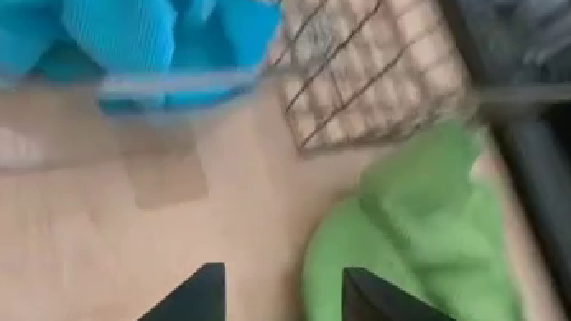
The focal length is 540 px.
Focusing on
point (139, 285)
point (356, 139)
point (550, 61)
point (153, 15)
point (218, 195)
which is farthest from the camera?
point (550, 61)

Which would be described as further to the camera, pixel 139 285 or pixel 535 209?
pixel 535 209

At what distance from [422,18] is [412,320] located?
1.522 feet

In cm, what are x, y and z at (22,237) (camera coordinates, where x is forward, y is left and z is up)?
(24.1, 12.5, -3.7)

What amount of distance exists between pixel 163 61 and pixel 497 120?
36.2 cm

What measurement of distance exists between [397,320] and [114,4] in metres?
0.19

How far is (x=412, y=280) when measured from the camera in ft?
0.99

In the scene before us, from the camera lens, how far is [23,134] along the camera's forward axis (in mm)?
260

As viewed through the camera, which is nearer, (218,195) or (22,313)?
(22,313)

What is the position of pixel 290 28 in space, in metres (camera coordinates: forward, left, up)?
(0.401, -0.002, 0.096)

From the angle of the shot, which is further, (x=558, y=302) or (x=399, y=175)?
(x=558, y=302)

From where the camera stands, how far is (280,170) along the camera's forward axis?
0.34 metres

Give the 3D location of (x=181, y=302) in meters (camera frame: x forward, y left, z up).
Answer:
(0.081, 0.016, -0.022)

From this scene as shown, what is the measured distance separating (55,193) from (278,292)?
0.14m

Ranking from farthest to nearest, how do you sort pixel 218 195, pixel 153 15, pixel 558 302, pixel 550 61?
pixel 550 61 > pixel 558 302 > pixel 218 195 > pixel 153 15

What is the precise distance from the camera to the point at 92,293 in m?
0.25

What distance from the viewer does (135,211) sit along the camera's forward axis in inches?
10.96

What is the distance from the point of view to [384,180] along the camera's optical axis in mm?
331

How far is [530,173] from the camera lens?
49.2 cm

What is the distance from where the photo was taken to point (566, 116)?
8.176ft

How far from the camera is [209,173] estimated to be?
1.028 feet

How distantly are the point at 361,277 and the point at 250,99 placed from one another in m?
0.26

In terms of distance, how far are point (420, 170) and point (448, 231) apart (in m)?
0.04
